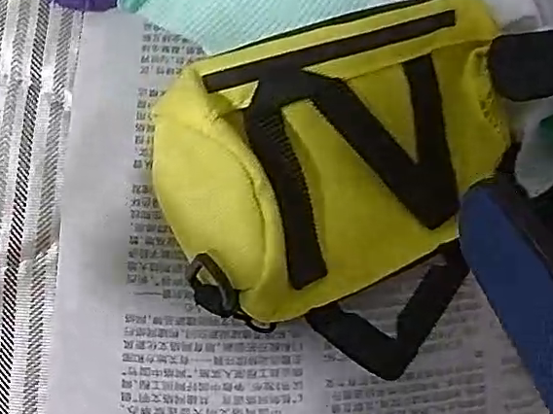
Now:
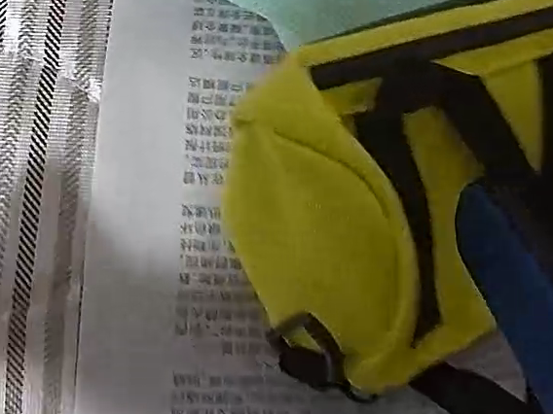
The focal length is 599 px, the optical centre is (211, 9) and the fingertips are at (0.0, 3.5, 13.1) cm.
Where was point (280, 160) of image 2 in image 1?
[184, 146]
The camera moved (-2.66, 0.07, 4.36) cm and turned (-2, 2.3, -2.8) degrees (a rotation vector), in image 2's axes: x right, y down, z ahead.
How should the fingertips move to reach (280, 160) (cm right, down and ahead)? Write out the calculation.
In image 1: (184, 146)
Lens distortion: small
Corrected for the turn = (184, 146) rotated by (2, -2.3, 2.8) degrees = (154, 122)
Parallax in x = 154 - 280 = -126 px
Pixels from centre = 154 - 211 = -57 px
Depth = (focal length · move right - pixels from centre · move ahead) / parallax = (599 · (-2.66) - (-57) · 4.36) / (-126) = (-1593.34 - (-248.52)) / (-126) = -1344.82 / (-126) = 10.7 cm
Right of the camera ≈ 1.3 cm
Down from the camera ≈ 2.8 cm
Offset = (right, down, depth) - fingertips = (1.3, 2.8, 10.7) - (0.0, 3.5, 13.1) = (1.3, -0.7, -2.4) cm
Between the fingers? maybe
